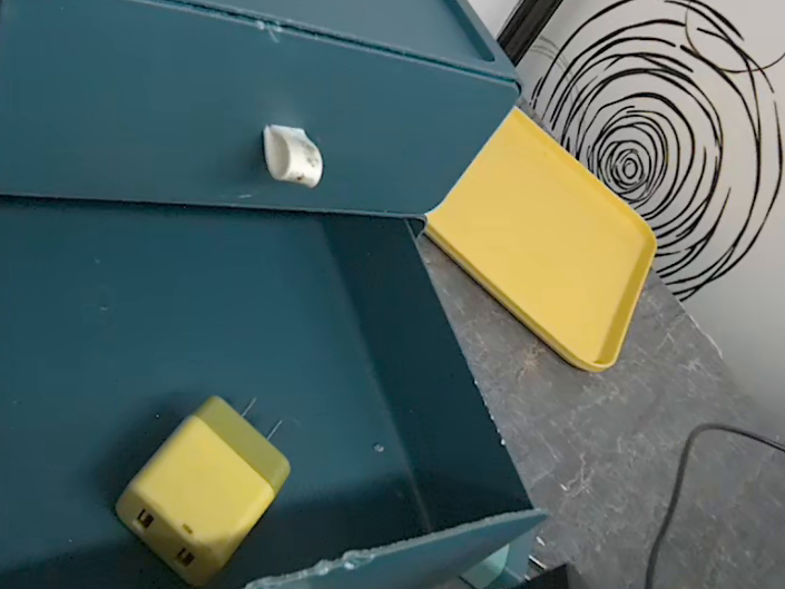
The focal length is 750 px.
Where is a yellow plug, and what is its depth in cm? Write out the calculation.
Location: (197, 498)
Endpoints: (158, 451), (250, 529)
Apparent span = sqrt((250 - 158)^2 + (529 - 451)^2) = 121 px
Real span ≈ 4.0 cm
Distance = focal length * real span / apparent span = 750 * 4.0 / 121 = 24.8 cm
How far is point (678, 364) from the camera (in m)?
0.656
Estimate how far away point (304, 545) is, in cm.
28.9
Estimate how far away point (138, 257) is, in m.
0.327
